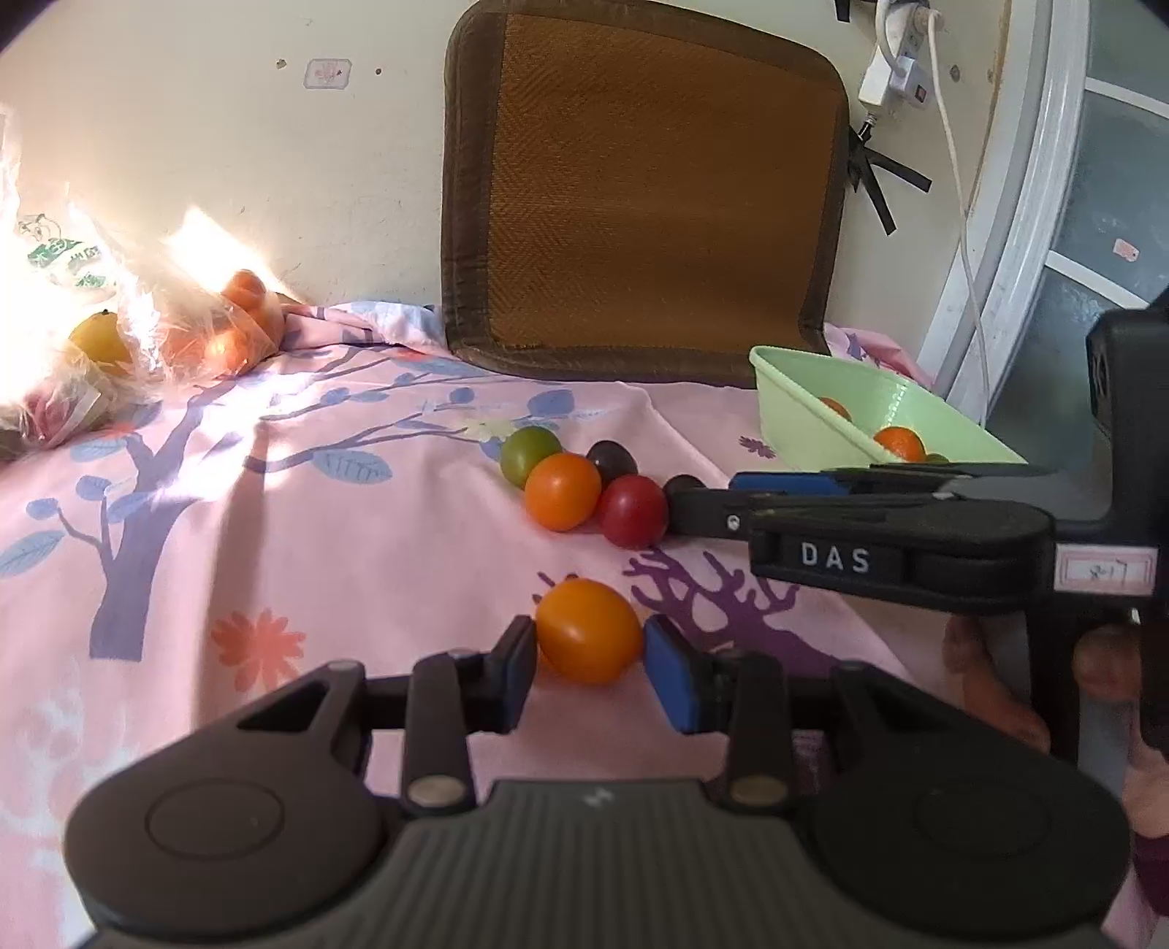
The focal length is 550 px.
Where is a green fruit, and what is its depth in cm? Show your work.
Location: (531, 452)
Opposite edges: (503, 474), (549, 430)
Apparent size = √((549 − 503)² + (474 − 430)²) = 64 px
Actual size ≈ 2.8 cm
Depth = focal length × actual size ÷ apparent size = 550 × 2.8 ÷ 64 = 24.1 cm
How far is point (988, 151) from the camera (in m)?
0.48
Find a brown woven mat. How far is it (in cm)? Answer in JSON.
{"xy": [643, 190], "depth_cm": 39.9}
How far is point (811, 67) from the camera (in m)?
0.36
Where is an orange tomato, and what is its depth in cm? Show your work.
Location: (588, 642)
Opposite edges: (544, 594), (626, 671)
Apparent size = √((626 − 544)² + (671 − 594)²) = 112 px
Actual size ≈ 3.1 cm
Depth = focal length × actual size ÷ apparent size = 550 × 3.1 ÷ 112 = 15.2 cm
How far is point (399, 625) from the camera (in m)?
0.17
